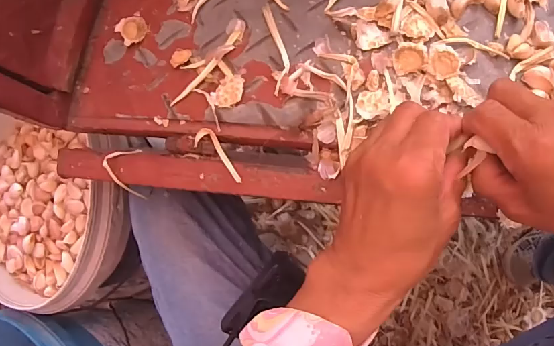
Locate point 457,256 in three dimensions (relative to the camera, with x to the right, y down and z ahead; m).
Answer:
(0.270, 0.128, 0.574)

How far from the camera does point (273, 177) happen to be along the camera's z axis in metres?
0.310

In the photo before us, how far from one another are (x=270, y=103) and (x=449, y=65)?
139mm

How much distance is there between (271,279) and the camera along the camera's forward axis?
0.872 ft

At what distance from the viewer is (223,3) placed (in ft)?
1.115

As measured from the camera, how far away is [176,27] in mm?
343

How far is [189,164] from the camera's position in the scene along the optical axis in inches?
12.62

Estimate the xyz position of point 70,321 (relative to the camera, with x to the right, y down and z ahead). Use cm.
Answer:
(-29.8, 19.7, 49.7)

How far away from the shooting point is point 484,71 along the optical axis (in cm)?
28.9

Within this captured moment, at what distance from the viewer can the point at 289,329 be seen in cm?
22.6

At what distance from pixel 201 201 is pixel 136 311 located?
356mm

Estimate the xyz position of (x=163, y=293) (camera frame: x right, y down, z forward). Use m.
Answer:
(-0.117, 0.117, 0.390)

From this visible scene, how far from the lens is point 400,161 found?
19.6cm

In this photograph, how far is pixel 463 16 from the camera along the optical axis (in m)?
0.304
